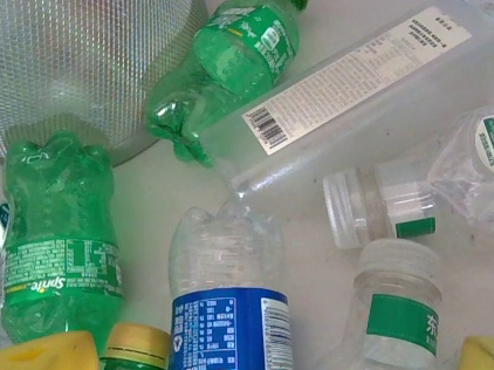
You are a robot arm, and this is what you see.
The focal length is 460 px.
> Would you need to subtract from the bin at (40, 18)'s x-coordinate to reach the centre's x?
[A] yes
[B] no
B
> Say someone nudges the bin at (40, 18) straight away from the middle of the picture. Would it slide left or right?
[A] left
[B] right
A
